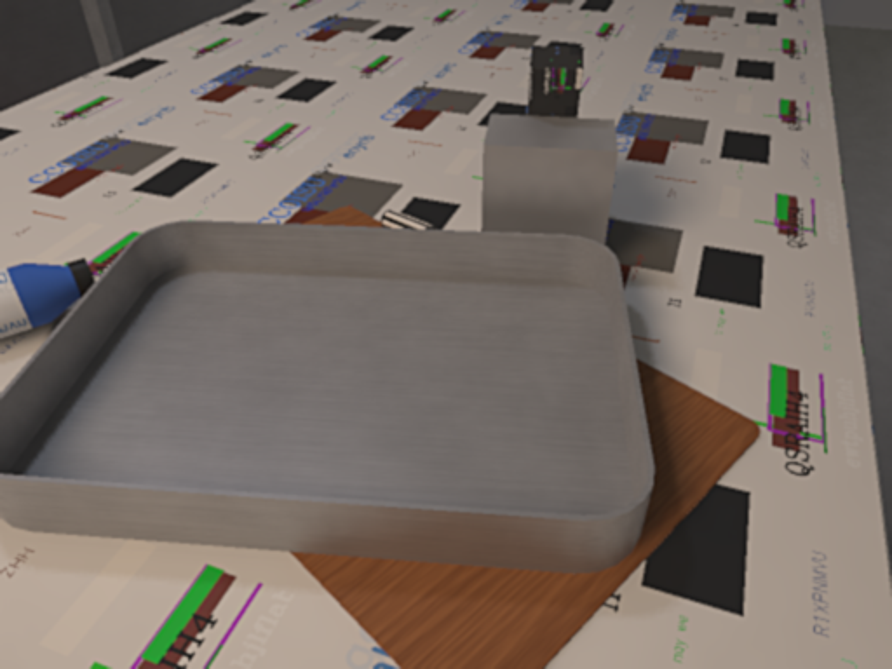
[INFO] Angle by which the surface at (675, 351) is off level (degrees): 0
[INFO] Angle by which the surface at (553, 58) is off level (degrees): 16
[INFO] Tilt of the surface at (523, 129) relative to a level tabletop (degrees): 0
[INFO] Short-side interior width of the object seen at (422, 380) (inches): 10
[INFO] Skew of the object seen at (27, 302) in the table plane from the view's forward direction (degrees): 56
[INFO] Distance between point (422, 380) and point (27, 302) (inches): 11
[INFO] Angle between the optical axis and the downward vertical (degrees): 52
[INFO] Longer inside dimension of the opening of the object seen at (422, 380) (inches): 14
